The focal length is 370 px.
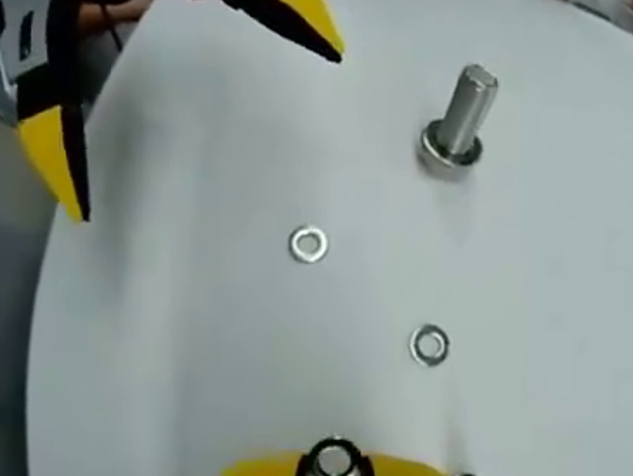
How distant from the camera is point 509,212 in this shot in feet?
0.630

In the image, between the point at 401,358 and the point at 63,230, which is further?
the point at 63,230

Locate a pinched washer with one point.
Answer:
(335, 464)

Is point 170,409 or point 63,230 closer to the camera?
point 170,409

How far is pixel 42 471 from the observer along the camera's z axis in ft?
0.399

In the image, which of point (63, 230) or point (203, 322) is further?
point (63, 230)

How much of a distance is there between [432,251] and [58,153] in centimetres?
17.6

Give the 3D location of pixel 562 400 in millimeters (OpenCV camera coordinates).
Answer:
(126, 77, 142)

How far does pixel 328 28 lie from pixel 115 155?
156 millimetres

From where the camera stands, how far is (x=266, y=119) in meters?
0.222

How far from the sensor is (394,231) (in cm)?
18.4

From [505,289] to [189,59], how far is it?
275 millimetres

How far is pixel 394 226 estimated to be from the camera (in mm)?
186

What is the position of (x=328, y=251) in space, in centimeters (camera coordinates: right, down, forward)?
(0.6, 0.6, 17.9)

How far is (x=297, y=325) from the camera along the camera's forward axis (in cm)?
16.1

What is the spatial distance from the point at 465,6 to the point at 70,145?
1.287 feet

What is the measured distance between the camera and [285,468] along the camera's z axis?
8.8 centimetres

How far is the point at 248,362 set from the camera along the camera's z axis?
15.3 cm
